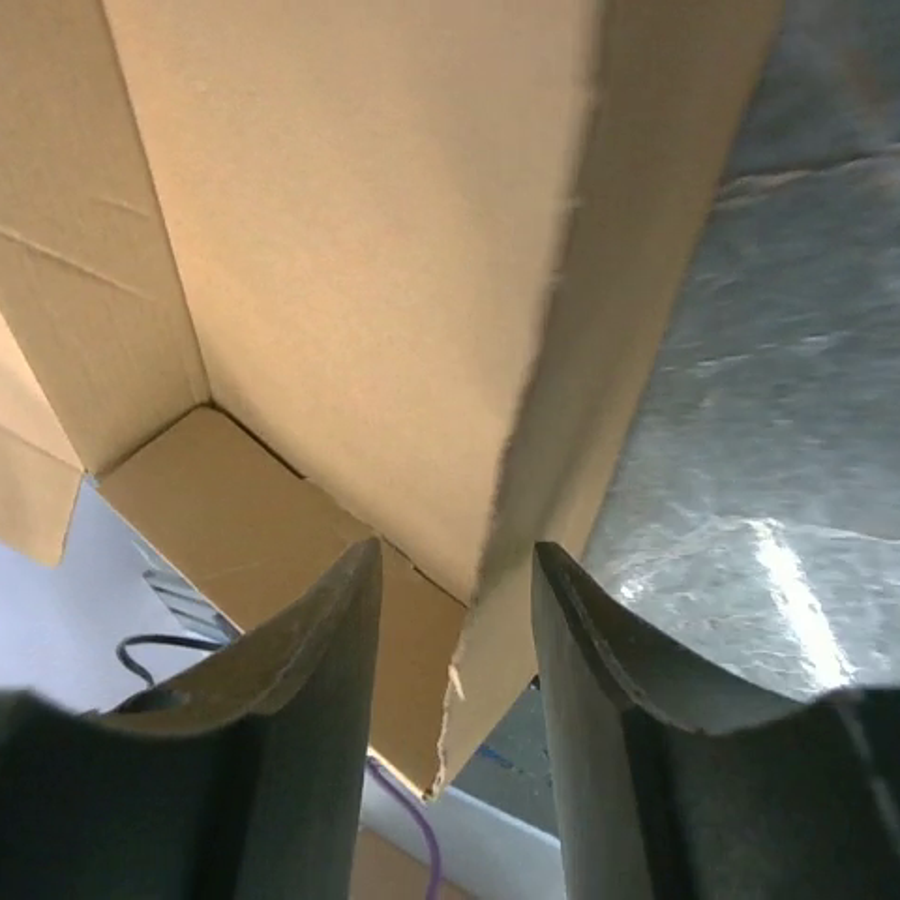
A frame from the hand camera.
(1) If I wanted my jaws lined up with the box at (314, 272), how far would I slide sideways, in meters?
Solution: It's 0.040 meters left.
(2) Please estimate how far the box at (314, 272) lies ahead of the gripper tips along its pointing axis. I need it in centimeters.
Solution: About 9.0 centimeters.
